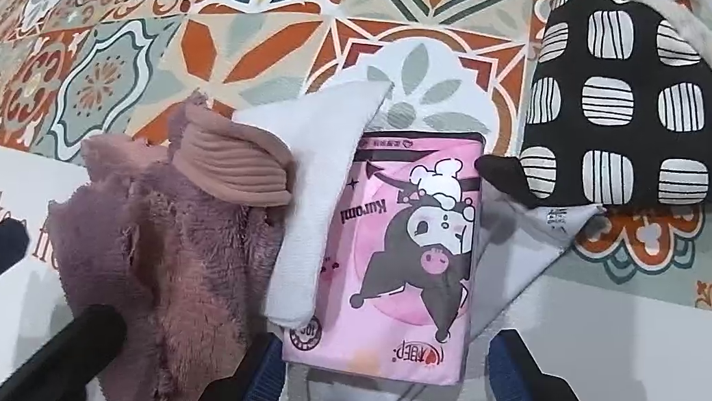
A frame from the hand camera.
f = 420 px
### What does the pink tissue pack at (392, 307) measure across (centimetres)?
3.8 cm

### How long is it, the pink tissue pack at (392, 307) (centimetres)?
6.6 cm

